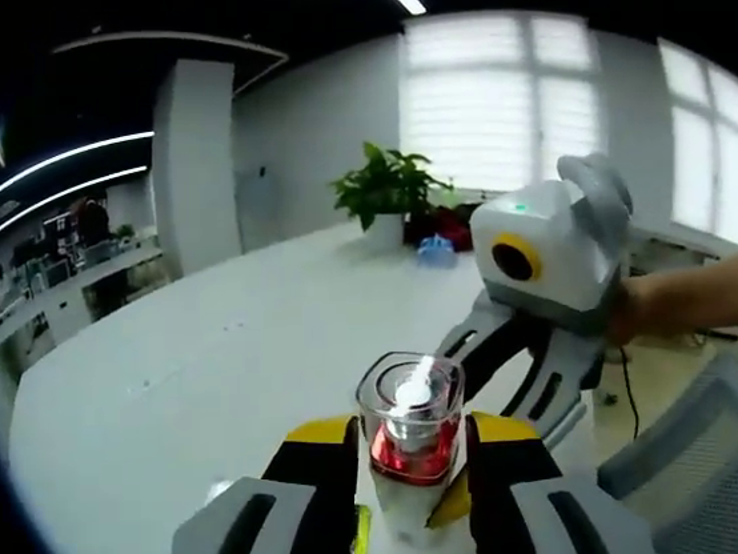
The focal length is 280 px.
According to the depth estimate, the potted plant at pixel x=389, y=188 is 33.7 in from the camera.
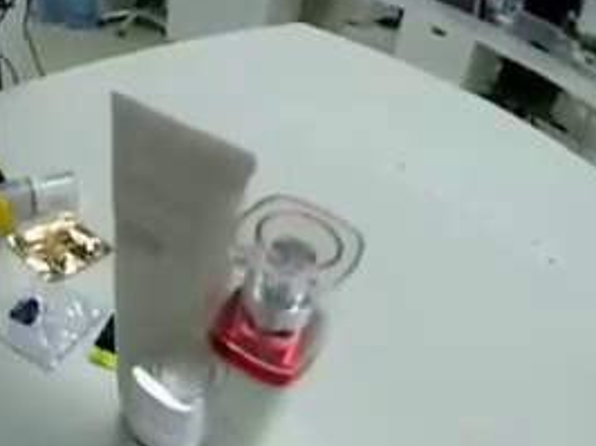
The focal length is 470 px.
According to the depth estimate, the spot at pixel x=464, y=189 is 23.4 in from the camera.
